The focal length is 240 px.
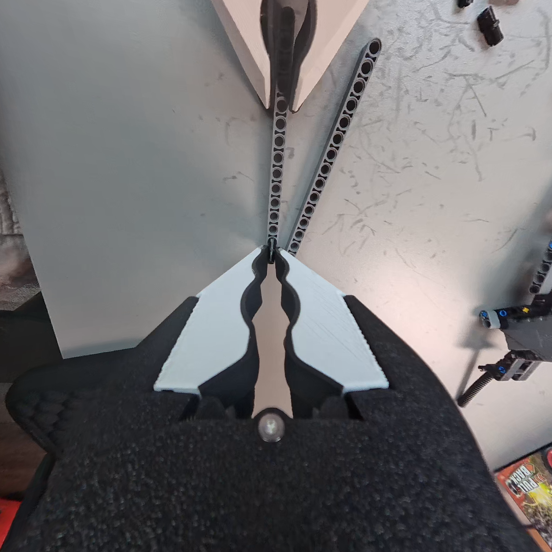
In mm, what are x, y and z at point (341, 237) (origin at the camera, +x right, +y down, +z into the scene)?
(44, -26, 162)

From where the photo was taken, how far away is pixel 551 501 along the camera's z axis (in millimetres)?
280

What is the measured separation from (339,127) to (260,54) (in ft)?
0.173

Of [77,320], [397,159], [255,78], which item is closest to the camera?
[255,78]

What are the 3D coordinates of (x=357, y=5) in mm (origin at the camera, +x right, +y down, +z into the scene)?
(27, -92, 80)

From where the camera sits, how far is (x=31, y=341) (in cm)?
25.3

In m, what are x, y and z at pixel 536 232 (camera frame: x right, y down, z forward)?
(0.186, -0.031, 0.172)

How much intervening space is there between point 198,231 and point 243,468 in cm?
13.2

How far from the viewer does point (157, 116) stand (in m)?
0.124

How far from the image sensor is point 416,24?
0.115 meters

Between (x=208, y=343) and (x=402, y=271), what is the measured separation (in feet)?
0.514

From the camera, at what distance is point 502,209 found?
162mm

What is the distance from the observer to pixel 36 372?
0.184 metres

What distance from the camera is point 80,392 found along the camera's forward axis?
179mm

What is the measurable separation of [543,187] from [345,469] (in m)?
0.218

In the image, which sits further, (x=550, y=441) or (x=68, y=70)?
(x=550, y=441)

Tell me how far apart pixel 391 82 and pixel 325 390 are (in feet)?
0.502

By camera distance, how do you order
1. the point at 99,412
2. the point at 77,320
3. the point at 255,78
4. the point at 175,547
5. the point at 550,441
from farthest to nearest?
1. the point at 550,441
2. the point at 77,320
3. the point at 255,78
4. the point at 99,412
5. the point at 175,547

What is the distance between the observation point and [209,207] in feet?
0.481

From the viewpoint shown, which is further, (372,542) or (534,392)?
(534,392)

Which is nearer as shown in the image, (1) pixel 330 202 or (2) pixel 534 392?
(1) pixel 330 202

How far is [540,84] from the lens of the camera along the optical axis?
0.131 m

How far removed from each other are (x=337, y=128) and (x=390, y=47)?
43 millimetres
